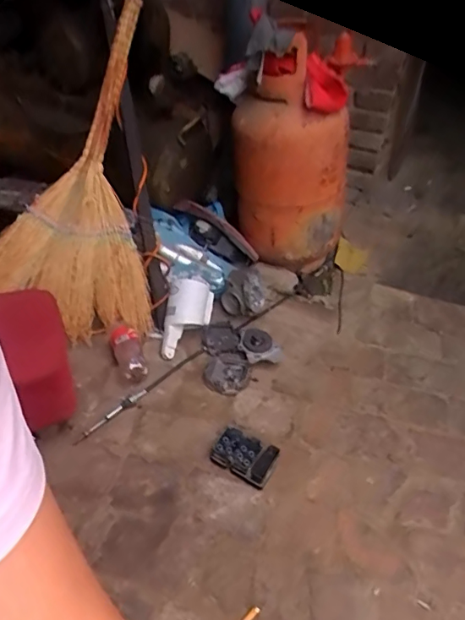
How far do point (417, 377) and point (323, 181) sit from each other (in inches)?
21.85

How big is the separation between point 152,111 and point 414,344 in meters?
0.93

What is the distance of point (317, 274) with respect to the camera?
4.922ft

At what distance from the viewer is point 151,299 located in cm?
129.0

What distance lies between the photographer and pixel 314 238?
1.41 meters

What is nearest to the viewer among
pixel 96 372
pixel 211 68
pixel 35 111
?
pixel 96 372

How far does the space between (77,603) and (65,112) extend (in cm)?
128.0

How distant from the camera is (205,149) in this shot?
4.987 feet

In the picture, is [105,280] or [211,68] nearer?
[105,280]

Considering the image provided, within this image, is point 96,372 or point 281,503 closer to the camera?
point 281,503

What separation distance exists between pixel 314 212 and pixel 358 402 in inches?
20.80

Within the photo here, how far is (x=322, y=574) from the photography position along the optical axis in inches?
33.73

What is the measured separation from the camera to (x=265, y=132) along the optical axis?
1.23m

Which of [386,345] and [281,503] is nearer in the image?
[281,503]

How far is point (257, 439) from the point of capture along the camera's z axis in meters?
1.01

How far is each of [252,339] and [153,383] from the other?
0.852 feet

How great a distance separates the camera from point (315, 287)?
149.0cm

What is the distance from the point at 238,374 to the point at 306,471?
0.27m

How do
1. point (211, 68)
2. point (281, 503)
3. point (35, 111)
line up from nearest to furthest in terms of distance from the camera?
point (281, 503)
point (35, 111)
point (211, 68)

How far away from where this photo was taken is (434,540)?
0.91 metres

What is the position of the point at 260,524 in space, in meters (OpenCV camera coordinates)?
(0.052, 0.396, 0.917)

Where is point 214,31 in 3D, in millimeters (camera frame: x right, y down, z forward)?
(-57, -867, 1551)

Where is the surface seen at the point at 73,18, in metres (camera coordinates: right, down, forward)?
(-0.391, -0.721, 1.229)
